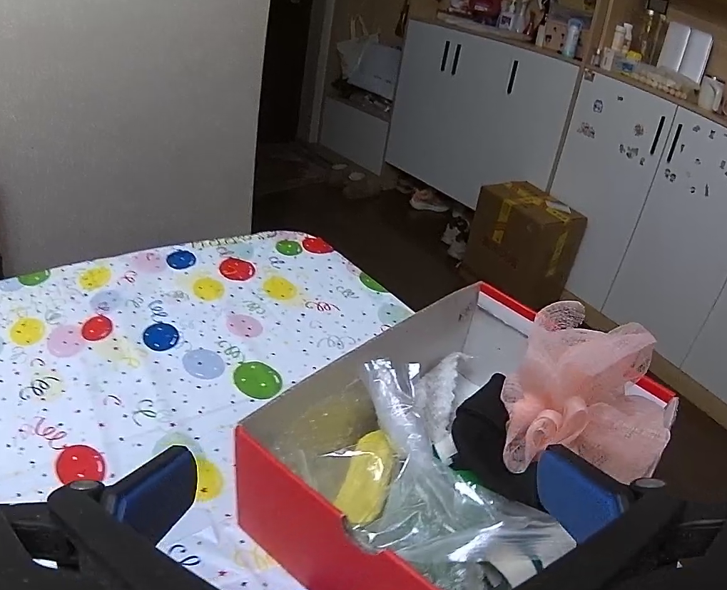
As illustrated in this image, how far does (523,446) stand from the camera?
1.029 ft

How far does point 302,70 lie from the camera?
2973 millimetres

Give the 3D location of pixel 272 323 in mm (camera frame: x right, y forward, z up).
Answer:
(-93, 545, -29)

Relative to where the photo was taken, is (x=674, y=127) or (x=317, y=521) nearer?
(x=317, y=521)

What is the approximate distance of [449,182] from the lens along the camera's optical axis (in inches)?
94.75

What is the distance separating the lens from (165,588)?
58 millimetres

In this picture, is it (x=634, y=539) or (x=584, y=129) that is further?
(x=584, y=129)

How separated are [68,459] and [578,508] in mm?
384

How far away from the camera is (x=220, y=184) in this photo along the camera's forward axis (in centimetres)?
137.8

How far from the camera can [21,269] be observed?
1110 mm

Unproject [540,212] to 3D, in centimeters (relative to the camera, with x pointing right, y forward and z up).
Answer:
(62.4, 181.0, 29.6)

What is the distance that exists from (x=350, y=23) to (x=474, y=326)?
2.804m

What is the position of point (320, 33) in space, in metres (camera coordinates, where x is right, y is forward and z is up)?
(-0.246, 2.805, 1.502)

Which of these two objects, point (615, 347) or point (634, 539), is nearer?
point (634, 539)

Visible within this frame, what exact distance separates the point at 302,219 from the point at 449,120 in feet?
2.646

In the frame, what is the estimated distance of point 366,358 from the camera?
375mm

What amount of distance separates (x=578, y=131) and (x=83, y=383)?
6.166 ft

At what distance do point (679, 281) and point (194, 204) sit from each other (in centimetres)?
157.8

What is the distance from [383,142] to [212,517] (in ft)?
8.369

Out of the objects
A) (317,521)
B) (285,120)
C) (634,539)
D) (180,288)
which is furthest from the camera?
(285,120)

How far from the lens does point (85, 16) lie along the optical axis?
0.923 m

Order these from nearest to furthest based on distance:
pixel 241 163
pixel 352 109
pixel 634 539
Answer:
1. pixel 634 539
2. pixel 241 163
3. pixel 352 109

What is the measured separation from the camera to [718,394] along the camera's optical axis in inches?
62.13
